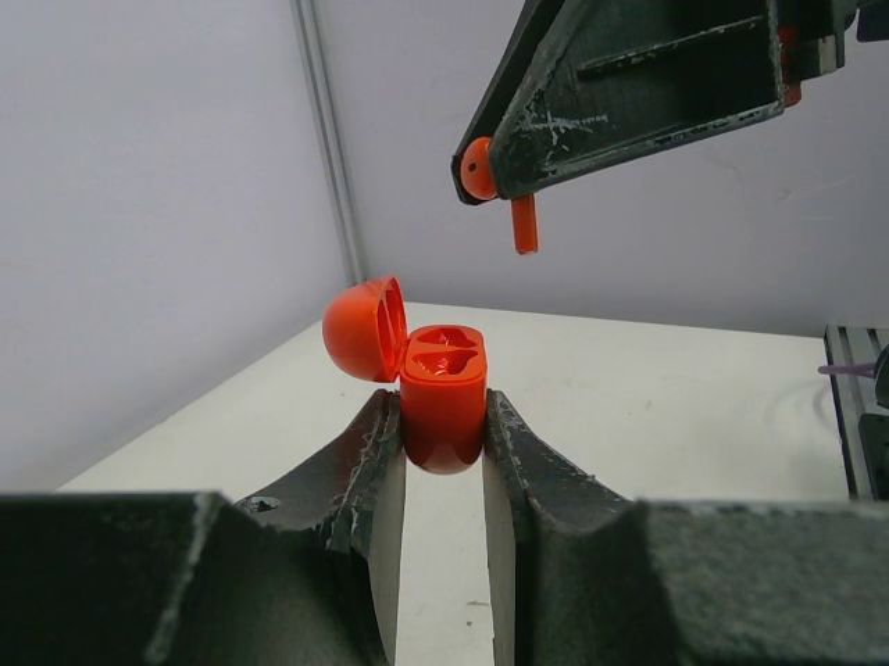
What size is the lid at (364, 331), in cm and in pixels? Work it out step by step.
True size: about 2.4 cm
Edge pixels: (358, 284), (371, 381)
Apparent size = sqrt((371 - 358)^2 + (381 - 284)^2) = 98 px
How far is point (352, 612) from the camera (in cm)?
7.1
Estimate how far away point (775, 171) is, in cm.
63.6
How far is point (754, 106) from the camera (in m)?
0.142
